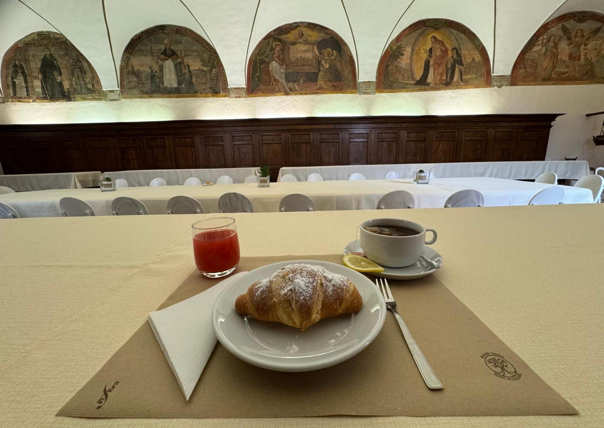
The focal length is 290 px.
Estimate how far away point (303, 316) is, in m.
0.290
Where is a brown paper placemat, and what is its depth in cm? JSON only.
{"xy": [339, 382], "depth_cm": 25.7}
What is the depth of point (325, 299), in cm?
30.8
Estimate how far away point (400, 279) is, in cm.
42.4
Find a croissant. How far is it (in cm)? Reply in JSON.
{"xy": [300, 297], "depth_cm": 29.7}
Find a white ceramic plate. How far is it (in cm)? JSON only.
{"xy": [293, 339], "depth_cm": 29.1}
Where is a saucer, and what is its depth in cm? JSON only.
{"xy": [404, 271], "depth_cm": 43.8}
